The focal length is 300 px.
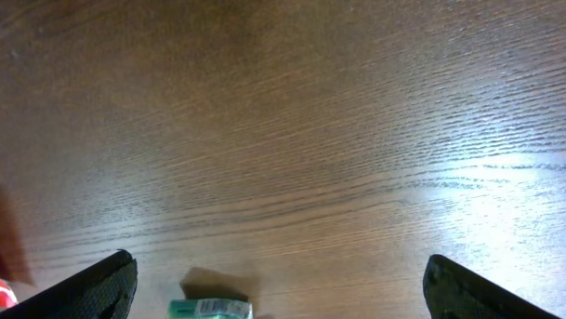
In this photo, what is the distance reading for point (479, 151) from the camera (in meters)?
0.177

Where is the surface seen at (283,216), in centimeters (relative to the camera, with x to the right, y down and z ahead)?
(0.0, 4.1, 21.7)

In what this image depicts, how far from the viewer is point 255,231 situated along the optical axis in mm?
227

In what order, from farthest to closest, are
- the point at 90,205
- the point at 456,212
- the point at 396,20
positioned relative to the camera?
the point at 90,205
the point at 456,212
the point at 396,20

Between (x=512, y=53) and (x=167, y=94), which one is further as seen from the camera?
(x=167, y=94)

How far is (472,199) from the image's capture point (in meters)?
0.193

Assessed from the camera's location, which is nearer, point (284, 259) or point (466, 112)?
point (466, 112)

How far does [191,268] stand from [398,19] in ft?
0.777

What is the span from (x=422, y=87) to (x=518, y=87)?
48mm

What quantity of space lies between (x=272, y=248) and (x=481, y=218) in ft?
0.480

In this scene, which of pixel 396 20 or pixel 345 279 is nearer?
pixel 396 20

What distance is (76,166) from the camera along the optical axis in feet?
0.722

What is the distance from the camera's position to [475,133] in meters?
0.173

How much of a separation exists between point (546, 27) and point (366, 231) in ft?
0.490

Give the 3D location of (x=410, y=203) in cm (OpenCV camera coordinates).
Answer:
(8.4, 2.9, 20.0)

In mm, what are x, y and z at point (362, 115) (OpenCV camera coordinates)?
(46, -25, 176)

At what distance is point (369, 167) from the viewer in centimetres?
19.1

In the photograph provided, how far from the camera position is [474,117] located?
0.554 ft

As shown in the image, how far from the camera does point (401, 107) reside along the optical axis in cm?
17.1

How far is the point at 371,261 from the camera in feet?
0.747

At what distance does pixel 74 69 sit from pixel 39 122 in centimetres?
5.5

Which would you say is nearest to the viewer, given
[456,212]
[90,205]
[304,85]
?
[304,85]

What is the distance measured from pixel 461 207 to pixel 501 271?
0.067 metres
